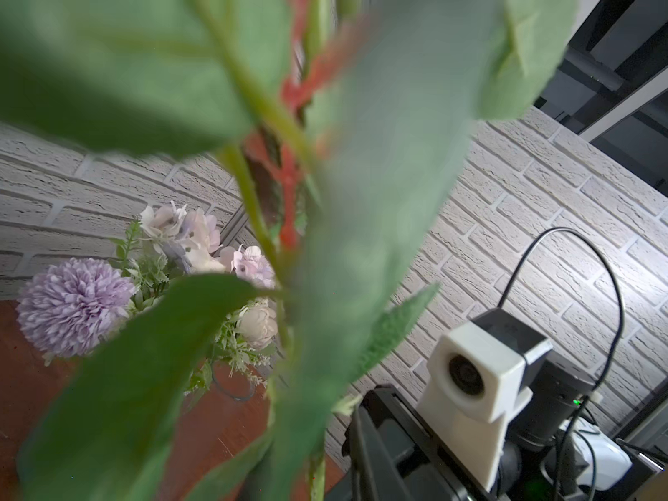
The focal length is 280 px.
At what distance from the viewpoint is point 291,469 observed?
0.256 ft

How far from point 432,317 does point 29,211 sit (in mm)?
807

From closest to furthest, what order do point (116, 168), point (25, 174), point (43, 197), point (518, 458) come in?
point (518, 458) → point (25, 174) → point (43, 197) → point (116, 168)

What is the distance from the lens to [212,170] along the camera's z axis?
651 millimetres

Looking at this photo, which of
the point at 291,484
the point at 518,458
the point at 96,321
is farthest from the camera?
the point at 518,458

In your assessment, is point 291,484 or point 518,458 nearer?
point 291,484

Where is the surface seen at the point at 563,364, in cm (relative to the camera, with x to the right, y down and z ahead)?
(16.5, 7.7, 20.6)

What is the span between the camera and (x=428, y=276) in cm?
73.1

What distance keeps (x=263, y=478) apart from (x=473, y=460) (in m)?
0.14

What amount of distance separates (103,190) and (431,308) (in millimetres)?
737

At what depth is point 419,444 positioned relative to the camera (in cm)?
15.7

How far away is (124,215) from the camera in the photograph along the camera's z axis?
53.8 centimetres

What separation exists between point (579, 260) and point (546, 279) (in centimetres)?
8.2

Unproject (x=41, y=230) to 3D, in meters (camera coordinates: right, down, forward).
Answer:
(-0.467, -0.031, 0.430)

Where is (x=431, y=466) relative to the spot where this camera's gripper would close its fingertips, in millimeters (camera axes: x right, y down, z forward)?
(56, 51, 53)

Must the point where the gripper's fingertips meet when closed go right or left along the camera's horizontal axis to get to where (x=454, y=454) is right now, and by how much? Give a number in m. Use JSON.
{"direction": "right", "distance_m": 0.073}

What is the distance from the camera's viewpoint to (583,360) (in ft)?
2.17

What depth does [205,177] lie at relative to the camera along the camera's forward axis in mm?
645

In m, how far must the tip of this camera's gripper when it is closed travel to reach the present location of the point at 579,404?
0.21

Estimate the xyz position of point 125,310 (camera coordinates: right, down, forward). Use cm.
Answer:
(-15.3, 4.1, 19.8)

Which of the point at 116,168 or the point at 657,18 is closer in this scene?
the point at 116,168

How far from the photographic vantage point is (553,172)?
2.268 feet

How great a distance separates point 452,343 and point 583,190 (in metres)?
0.77

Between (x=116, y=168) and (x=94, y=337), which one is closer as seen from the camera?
(x=94, y=337)

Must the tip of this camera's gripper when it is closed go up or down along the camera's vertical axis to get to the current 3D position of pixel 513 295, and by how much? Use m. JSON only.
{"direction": "down", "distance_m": 0.049}

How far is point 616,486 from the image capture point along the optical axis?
1.035 ft

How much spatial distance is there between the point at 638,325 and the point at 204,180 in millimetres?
1021
